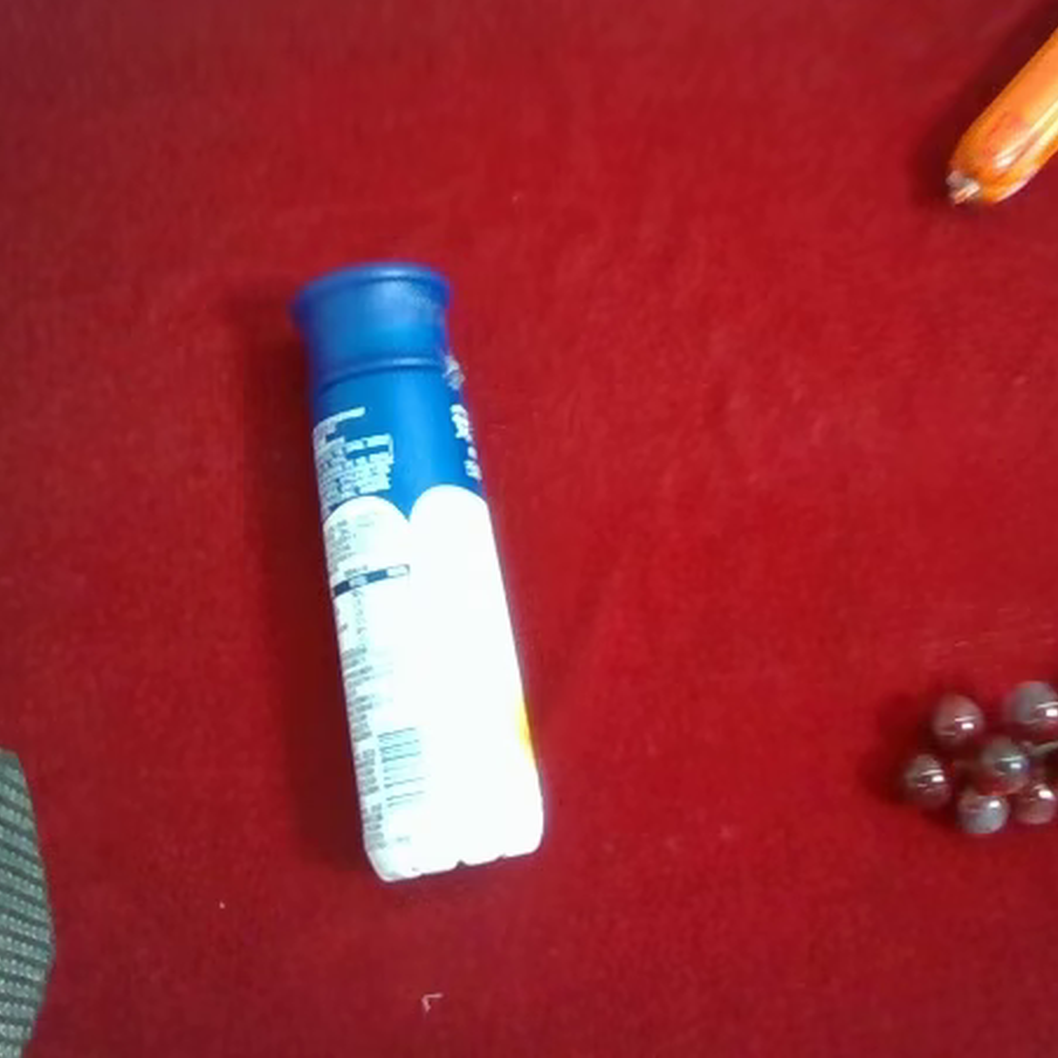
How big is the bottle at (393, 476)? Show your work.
True size ≈ 17.1 cm
Edge pixels: (358, 269), (460, 861)
Apparent size = sqrt((460 - 358)^2 + (861 - 269)^2) = 601 px
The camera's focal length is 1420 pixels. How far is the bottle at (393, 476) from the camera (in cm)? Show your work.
Distance from the camera = focal length * true size / apparent size = 1420 * 17.1 / 601 = 40.4 cm
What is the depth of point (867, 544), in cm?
47.5
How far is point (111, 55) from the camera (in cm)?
46.8
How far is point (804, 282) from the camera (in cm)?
49.5
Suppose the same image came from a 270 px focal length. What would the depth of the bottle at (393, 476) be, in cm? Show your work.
Distance from the camera = focal length * true size / apparent size = 270 * 17.1 / 601 = 7.7 cm
